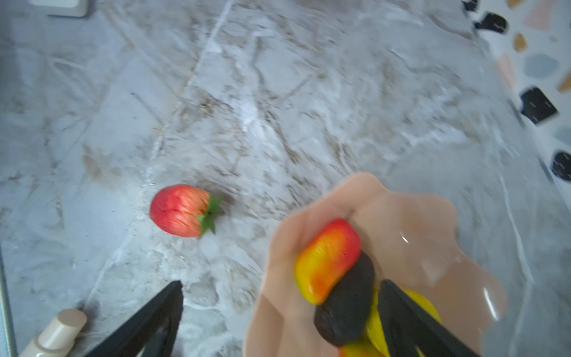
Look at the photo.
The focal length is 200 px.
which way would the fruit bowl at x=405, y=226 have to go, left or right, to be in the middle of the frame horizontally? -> Left.
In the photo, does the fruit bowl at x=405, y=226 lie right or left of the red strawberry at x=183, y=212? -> Right.
